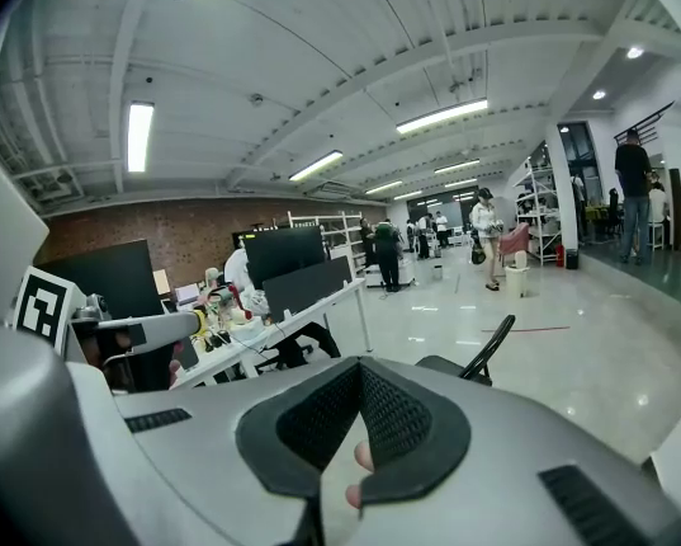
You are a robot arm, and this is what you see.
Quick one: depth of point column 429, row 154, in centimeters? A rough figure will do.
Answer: That's 397 centimeters.
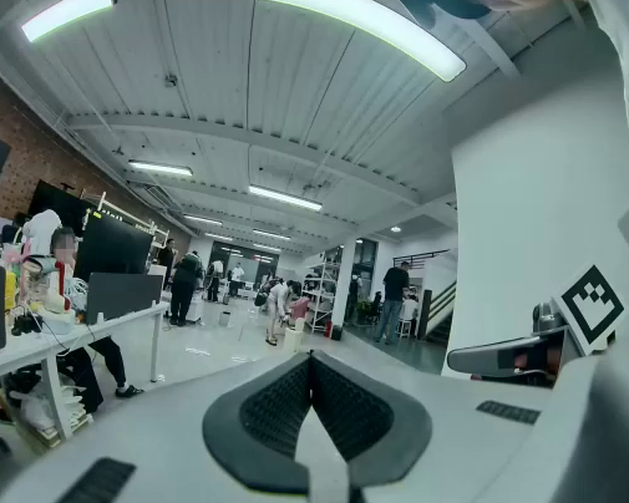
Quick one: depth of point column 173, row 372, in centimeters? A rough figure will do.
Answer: That's 144 centimeters.
